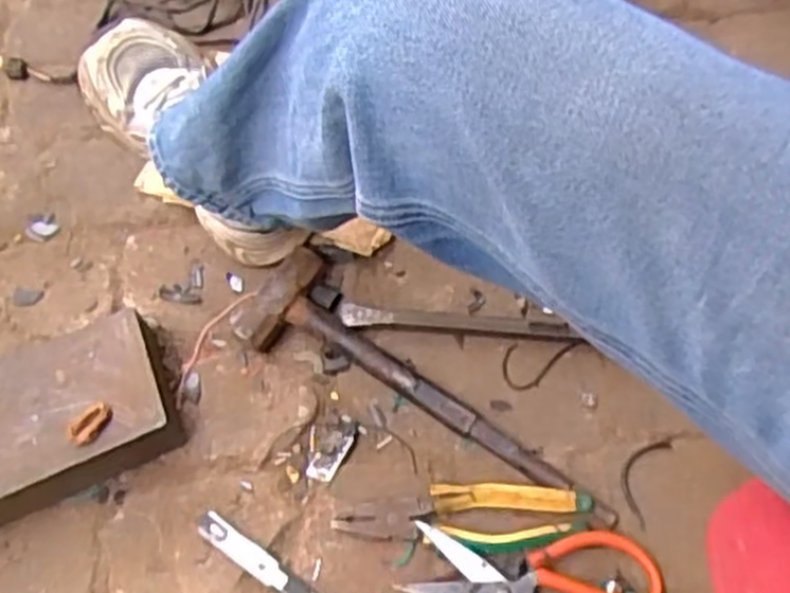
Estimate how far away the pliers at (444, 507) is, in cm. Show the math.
Opposite edges: (333, 517), (592, 517)
Physical size parallel to the image plane ≈ 20.5 cm
Size in the image = 592 - 333 = 259 px
Focal length ≈ 830 px
Distance from the camera = focal length · physical size / size in the image = 830 · 20.5 / 259 = 65.7 cm
